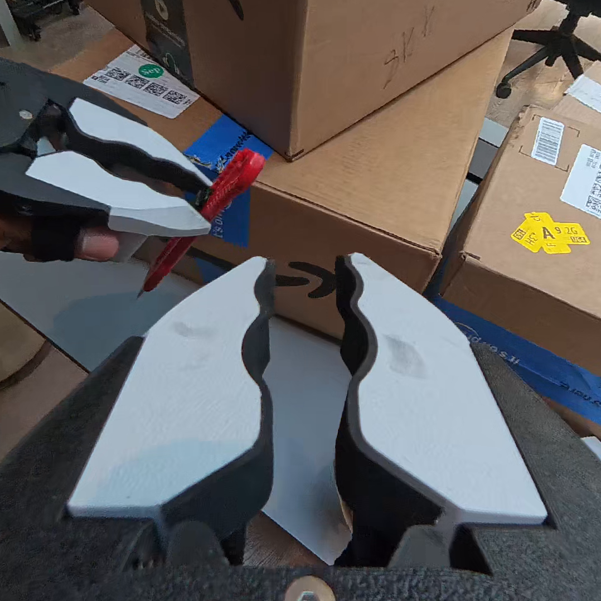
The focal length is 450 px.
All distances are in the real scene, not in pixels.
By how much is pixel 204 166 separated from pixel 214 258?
123 millimetres

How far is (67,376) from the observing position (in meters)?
1.241

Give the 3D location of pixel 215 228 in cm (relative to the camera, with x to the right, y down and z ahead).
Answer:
(-8.4, -7.2, 44.9)

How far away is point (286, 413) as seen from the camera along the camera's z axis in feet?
1.645

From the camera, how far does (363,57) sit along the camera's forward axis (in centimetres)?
37.5

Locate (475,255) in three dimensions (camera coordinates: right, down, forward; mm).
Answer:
(147, -38, 372)

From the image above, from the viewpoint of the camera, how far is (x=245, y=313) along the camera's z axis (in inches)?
4.01

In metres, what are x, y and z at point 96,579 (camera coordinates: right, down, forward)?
(-0.025, 0.034, 0.056)

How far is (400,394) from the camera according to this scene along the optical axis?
0.081 metres

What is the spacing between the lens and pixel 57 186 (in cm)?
22.1

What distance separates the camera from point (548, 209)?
0.412m

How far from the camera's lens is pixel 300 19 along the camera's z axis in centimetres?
29.8

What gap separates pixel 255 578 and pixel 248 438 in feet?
0.077

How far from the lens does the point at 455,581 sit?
52mm
